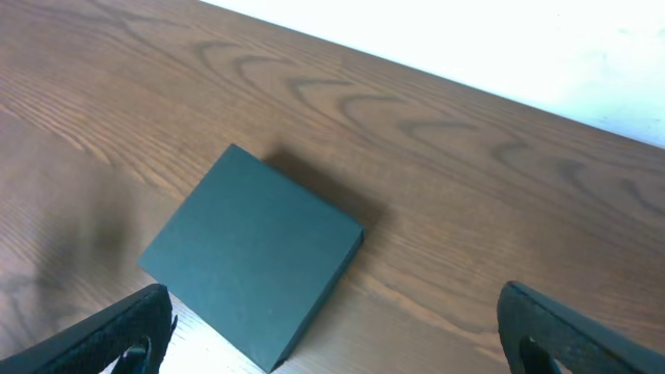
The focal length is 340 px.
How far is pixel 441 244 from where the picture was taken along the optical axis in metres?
0.444

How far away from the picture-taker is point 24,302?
0.474 m

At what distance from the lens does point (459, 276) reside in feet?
1.404

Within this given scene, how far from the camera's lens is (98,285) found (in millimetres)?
472

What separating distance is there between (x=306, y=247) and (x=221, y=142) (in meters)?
0.252

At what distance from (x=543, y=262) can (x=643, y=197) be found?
0.535 ft

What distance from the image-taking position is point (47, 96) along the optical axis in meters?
0.604

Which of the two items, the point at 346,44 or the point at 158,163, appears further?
the point at 346,44

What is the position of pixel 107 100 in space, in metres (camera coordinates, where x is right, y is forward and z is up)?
(-0.389, 0.587, 0.149)

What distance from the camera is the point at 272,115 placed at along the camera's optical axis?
540 mm

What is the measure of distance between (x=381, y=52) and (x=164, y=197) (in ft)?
1.371

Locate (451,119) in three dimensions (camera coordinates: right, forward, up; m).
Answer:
(0.184, 0.506, 0.098)

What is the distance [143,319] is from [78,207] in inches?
21.81

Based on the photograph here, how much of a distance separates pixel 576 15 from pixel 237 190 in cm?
44.7

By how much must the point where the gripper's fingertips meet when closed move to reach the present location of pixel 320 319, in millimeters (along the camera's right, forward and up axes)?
(-11, 333, -135)

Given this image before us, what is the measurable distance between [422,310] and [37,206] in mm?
598

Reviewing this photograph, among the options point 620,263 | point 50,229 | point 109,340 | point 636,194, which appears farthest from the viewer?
point 50,229

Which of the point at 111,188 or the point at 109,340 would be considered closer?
the point at 109,340

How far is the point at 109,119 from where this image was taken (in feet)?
1.872

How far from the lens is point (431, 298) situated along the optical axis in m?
0.422

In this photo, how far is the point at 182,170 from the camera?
521 mm

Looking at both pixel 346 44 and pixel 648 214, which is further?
pixel 346 44

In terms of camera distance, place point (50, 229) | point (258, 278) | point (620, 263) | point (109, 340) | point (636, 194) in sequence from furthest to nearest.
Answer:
point (50, 229)
point (636, 194)
point (620, 263)
point (258, 278)
point (109, 340)

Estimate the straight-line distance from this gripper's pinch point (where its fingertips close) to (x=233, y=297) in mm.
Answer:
303

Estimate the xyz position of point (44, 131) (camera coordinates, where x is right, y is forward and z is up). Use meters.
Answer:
(-0.493, 0.577, 0.093)

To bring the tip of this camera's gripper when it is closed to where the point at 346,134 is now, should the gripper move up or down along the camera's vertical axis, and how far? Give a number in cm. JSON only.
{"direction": "up", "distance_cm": 11.2}

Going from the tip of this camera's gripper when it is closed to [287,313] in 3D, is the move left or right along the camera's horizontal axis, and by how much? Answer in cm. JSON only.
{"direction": "left", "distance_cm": 4.4}
